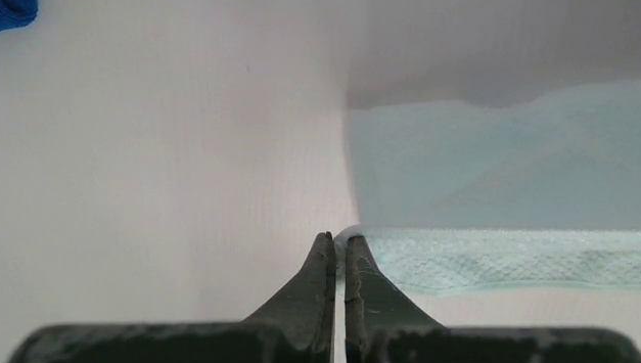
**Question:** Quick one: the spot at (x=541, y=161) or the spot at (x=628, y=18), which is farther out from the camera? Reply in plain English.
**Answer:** Of the spot at (x=628, y=18) and the spot at (x=541, y=161), the one sitting further away is the spot at (x=541, y=161).

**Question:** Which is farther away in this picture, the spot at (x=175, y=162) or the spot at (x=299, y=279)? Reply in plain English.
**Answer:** Between the spot at (x=175, y=162) and the spot at (x=299, y=279), the one lying at greater depth is the spot at (x=175, y=162).

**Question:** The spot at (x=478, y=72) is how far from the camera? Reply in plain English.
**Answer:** Relative to the camera, the spot at (x=478, y=72) sits at a depth of 20.5 cm.

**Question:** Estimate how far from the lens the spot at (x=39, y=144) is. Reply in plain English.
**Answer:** In camera coordinates, the spot at (x=39, y=144) has a depth of 26.4 cm.

